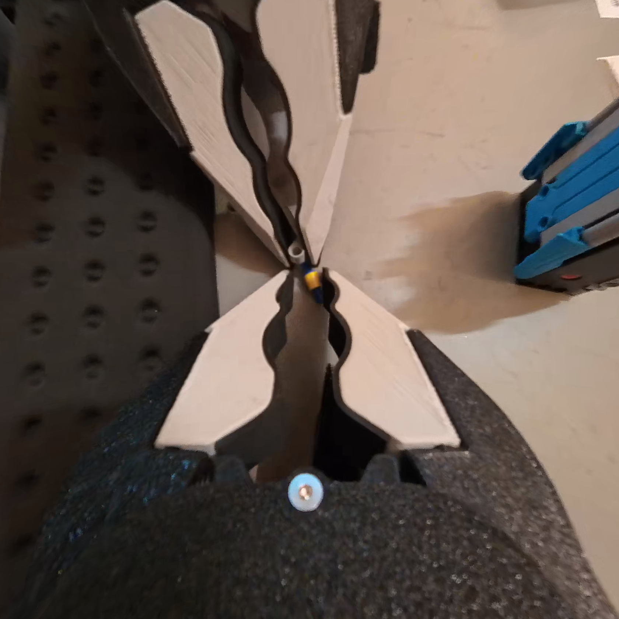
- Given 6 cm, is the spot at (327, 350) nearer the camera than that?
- No
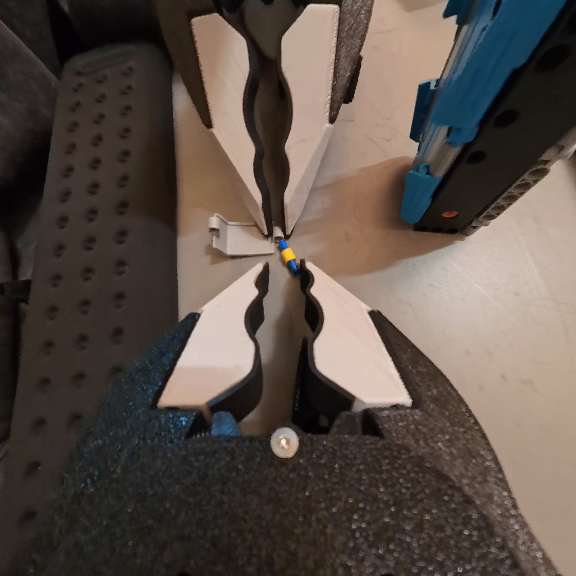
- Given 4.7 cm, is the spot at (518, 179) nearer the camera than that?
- No
